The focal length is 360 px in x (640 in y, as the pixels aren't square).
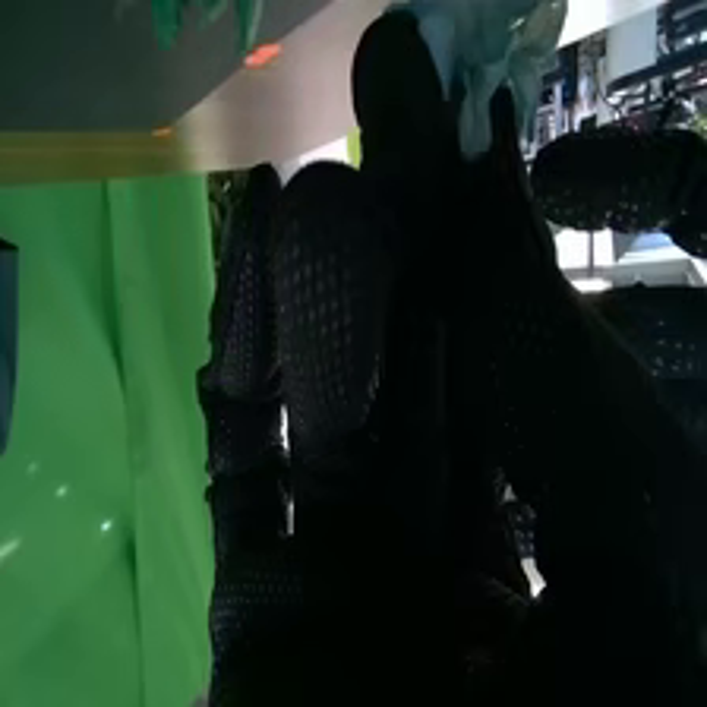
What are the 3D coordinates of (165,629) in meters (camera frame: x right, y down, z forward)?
(-0.700, 0.573, 1.295)

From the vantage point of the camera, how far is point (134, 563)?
1.20 meters

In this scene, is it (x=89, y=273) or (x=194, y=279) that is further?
(x=194, y=279)

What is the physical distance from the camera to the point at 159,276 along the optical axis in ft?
4.22

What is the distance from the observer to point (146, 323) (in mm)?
1253

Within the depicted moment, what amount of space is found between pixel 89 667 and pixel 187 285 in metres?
0.76

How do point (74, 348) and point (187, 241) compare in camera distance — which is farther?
point (187, 241)

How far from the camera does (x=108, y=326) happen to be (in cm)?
114.9

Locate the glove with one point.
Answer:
(332, 301)

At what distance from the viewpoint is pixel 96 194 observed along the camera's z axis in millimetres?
1125

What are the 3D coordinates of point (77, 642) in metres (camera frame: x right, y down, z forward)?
(-0.833, 0.488, 1.053)

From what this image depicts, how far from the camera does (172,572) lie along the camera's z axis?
132.2 centimetres

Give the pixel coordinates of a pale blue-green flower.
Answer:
(487, 48)

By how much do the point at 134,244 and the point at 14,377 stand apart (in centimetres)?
57.2

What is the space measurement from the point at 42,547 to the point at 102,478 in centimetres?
17.3

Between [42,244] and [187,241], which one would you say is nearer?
[42,244]

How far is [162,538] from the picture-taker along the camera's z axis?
129.0 centimetres

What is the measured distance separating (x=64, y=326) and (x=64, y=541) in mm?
353

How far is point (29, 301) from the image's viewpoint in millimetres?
968
